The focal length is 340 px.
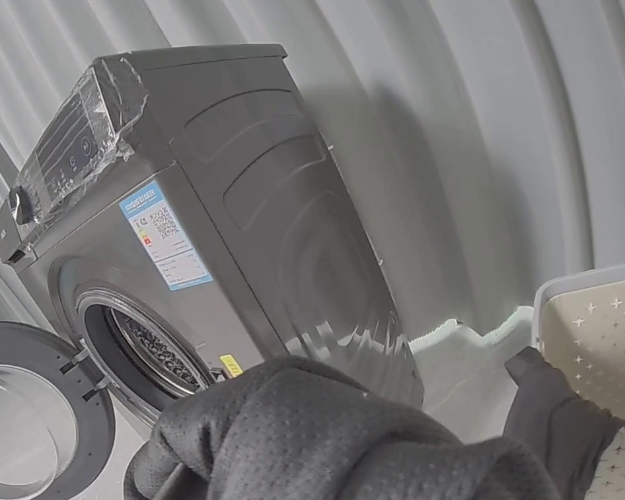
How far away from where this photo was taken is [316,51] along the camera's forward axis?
0.72 m

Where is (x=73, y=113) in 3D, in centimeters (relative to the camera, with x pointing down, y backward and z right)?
(-14.2, -27.7, -23.6)

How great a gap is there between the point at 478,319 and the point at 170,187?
846mm

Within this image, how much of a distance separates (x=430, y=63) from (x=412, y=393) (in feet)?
2.31

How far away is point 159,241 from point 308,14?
26.27 inches

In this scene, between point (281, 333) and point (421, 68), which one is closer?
point (281, 333)

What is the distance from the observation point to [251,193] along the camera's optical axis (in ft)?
1.27

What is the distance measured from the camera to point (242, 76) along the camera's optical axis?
0.44 m

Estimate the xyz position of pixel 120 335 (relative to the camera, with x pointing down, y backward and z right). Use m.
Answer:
(0.184, -0.632, -0.396)

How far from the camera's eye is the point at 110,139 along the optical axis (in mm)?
261

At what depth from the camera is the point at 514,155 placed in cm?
71.1

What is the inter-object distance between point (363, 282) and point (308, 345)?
21.8 centimetres

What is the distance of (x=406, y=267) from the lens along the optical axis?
0.90 metres

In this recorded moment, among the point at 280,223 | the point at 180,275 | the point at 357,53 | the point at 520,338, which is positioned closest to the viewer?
the point at 180,275

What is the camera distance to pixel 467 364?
34.00 inches

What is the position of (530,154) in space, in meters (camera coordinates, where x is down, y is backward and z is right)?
(-0.197, -0.678, 0.470)

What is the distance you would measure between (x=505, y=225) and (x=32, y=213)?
973 millimetres

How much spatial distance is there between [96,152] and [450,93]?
0.69 m

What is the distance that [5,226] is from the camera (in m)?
0.47

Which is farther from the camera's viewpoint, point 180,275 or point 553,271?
point 553,271

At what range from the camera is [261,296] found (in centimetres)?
35.9

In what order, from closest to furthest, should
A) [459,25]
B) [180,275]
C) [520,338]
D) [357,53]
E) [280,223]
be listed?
[180,275] → [280,223] → [459,25] → [357,53] → [520,338]

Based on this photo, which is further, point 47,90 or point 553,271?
point 47,90
